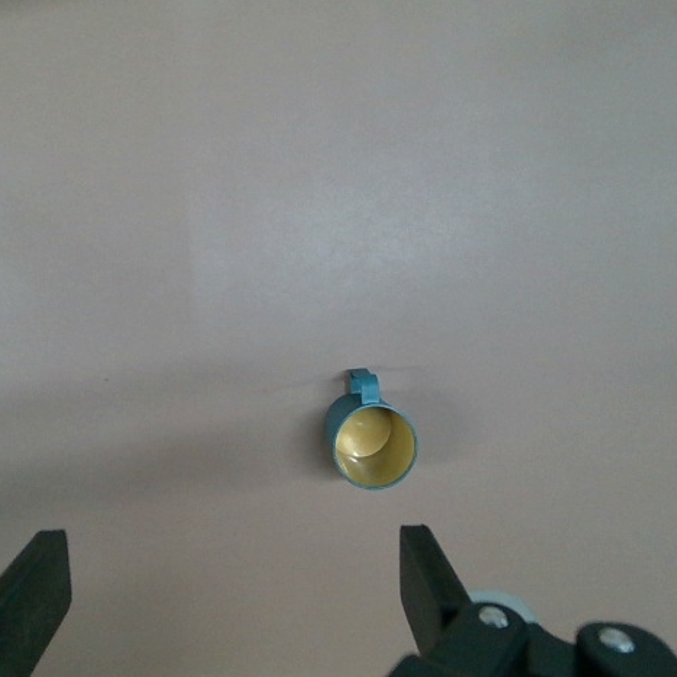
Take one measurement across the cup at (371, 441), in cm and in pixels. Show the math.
Real size: about 10.4 cm
Endpoints: (339, 399), (400, 479)
Size in the image = sqrt((400 - 339)^2 + (479 - 399)^2) = 101 px
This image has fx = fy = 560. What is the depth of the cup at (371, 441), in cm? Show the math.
Distance = focal length * real size / size in the image = 560 * 10.4 / 101 = 57.7 cm
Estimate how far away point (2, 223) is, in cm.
61.0
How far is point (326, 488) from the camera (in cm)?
63.0
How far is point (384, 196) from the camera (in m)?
0.61
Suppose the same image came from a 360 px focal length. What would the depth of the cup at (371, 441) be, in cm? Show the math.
Distance = focal length * real size / size in the image = 360 * 10.4 / 101 = 37.1 cm
